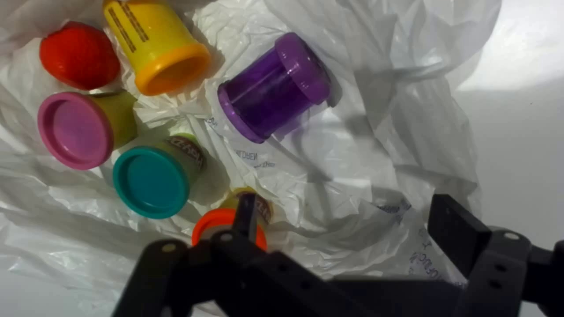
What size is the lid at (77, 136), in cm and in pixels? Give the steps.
Actual size ≈ 4.9 cm
Edge pixels: (56, 93), (93, 167)
Apparent size = √((93 - 56)² + (167 - 93)²) = 83 px
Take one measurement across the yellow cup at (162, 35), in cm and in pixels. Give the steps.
Actual size ≈ 3.9 cm
Edge pixels: (125, 52), (184, 25)
Apparent size = √((184 - 125)² + (52 - 25)²) = 65 px
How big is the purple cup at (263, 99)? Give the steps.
Actual size ≈ 6.2 cm
Edge pixels: (233, 124), (316, 57)
Apparent size = √((316 - 233)² + (124 - 57)²) = 107 px
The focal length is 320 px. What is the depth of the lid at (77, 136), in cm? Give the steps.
Distance = focal length · actual size / apparent size = 320 · 4.9 / 83 = 18.9 cm
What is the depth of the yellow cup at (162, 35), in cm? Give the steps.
Distance = focal length · actual size / apparent size = 320 · 3.9 / 65 = 19.2 cm
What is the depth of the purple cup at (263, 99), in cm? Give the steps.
Distance = focal length · actual size / apparent size = 320 · 6.2 / 107 = 18.5 cm
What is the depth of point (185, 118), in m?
0.230
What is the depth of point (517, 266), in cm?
9.2
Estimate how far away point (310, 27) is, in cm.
17.7
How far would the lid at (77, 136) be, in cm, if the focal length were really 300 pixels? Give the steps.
Distance = focal length · actual size / apparent size = 300 · 4.9 / 83 = 17.7 cm
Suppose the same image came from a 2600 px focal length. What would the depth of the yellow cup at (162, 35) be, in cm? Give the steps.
Distance = focal length · actual size / apparent size = 2600 · 3.9 / 65 = 156.0 cm
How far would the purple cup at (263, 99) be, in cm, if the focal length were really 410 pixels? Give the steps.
Distance = focal length · actual size / apparent size = 410 · 6.2 / 107 = 23.8 cm
